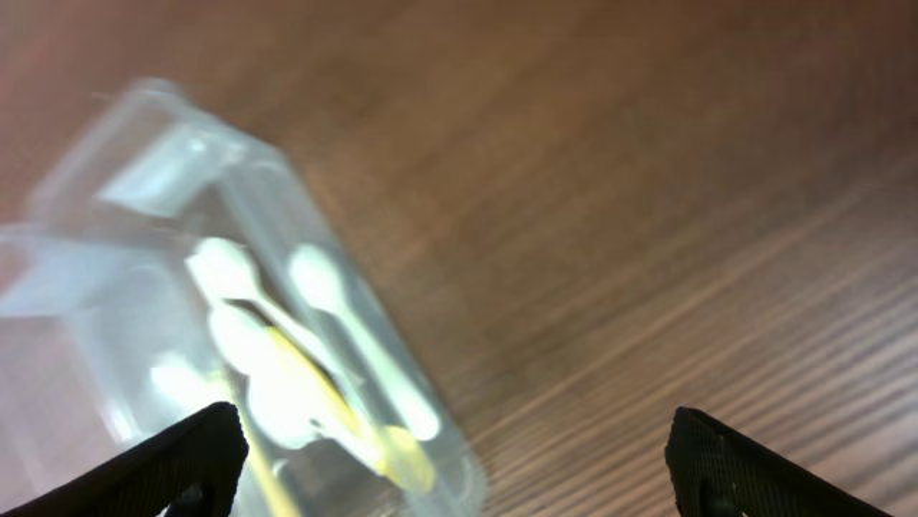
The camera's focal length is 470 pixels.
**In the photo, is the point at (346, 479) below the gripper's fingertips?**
yes

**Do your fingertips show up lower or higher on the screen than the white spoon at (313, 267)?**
lower

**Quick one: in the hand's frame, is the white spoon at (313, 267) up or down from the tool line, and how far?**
0.071 m down

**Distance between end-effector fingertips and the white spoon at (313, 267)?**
0.252 m

